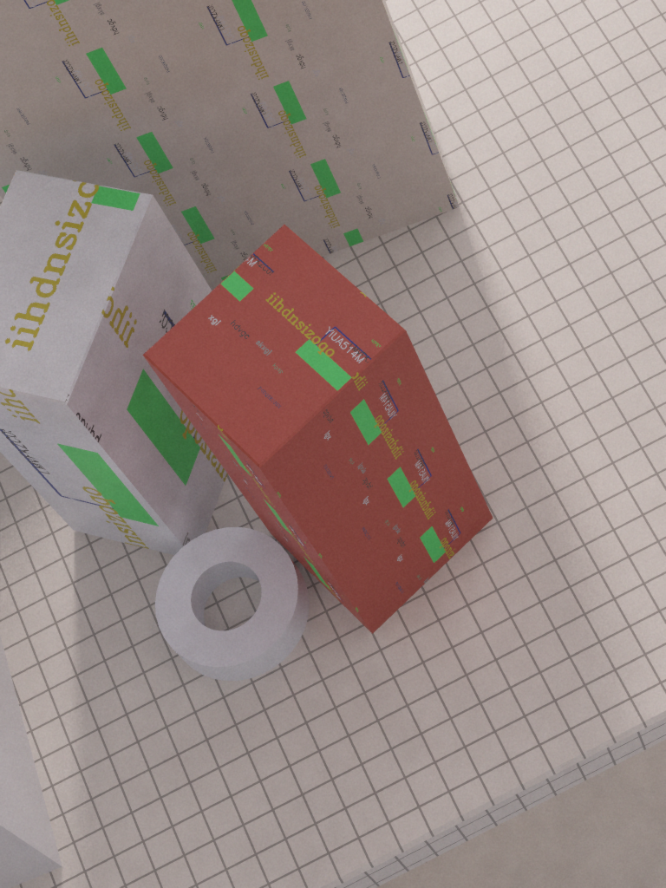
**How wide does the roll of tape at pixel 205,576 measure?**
approx. 6.7cm

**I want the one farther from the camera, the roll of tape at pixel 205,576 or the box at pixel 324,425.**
the roll of tape

